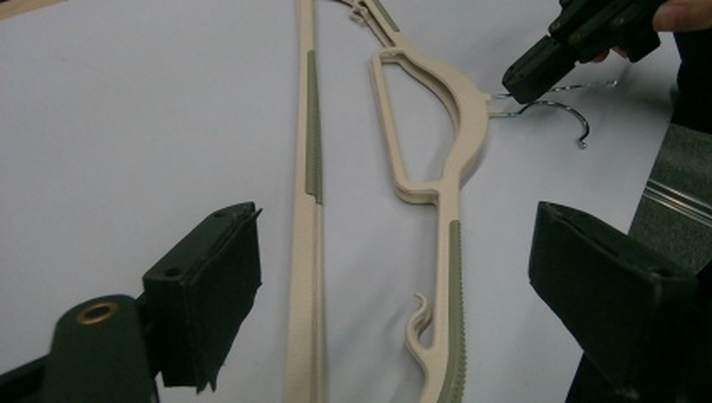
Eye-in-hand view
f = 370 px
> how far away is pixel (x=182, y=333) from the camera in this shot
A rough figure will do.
7cm.
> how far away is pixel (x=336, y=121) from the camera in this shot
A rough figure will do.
25cm.
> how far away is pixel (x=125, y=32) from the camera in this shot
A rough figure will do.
31cm.
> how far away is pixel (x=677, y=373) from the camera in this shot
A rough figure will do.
6cm.
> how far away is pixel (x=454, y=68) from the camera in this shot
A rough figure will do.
29cm.
